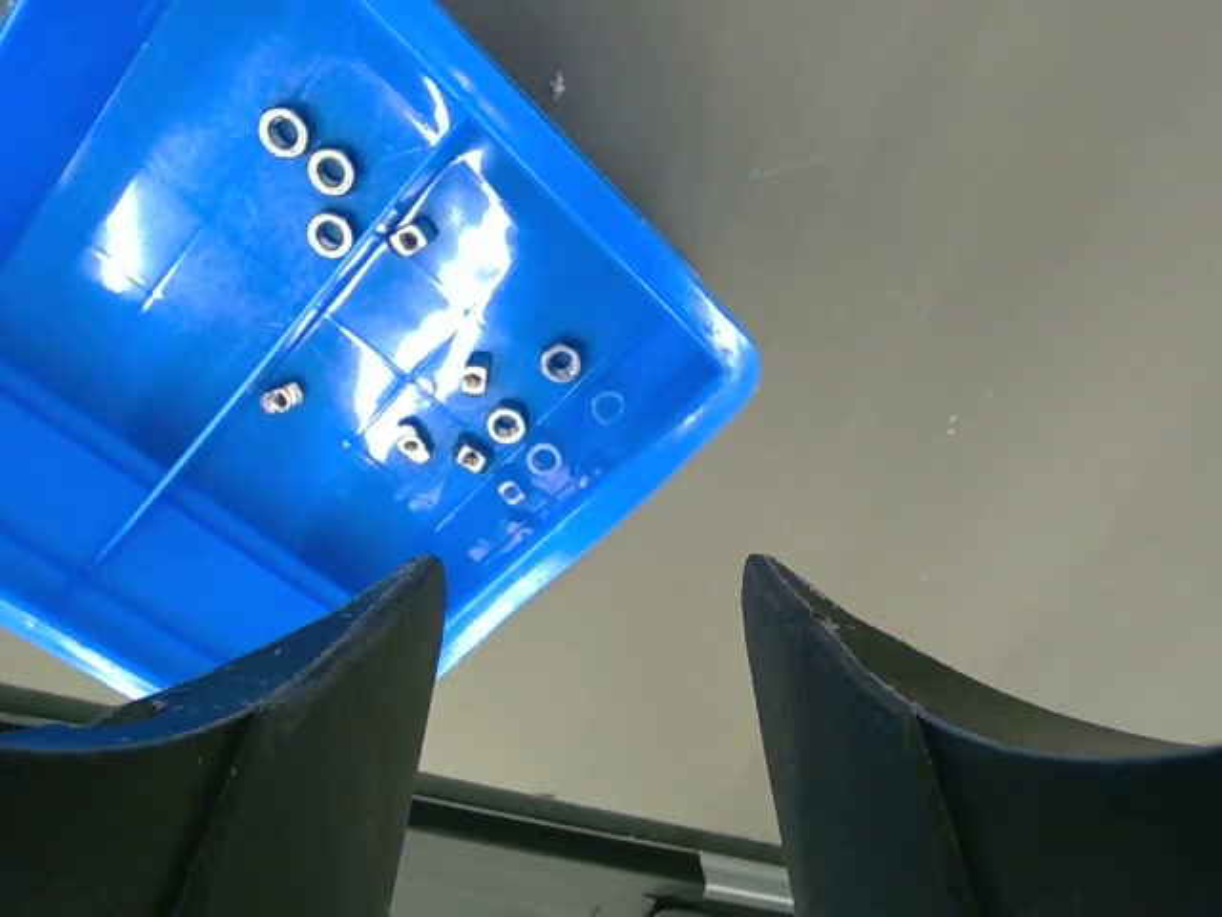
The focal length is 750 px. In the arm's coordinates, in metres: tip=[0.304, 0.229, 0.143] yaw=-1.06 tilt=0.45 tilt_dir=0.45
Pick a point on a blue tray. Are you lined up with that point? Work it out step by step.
Blue tray: at (184, 524)
Where the gripper would land: (586, 375)
Error right in the image ≈ -0.144 m
Error up in the image ≈ -0.050 m
Image right, in the arm's axes = (cos(yaw), sin(yaw)) = (cos(-1.06), sin(-1.06)) = (0.489, -0.872)
Image up, in the arm's axes = (-sin(yaw), cos(yaw)) = (0.872, 0.489)
Move = error right × image right + error up × image up = -0.144 × (0.489, -0.872) + (-0.050) × (0.872, 0.489) = (-0.114, 0.101) m
Goal = tip + move = (0.304, 0.229) + (-0.114, 0.101) = (0.190, 0.330) m
Distance to move = √((-0.114)² + 0.101²) = 0.152 m
Lined up (within 0.02 m)? 0.152 ≥ 0.02, so no
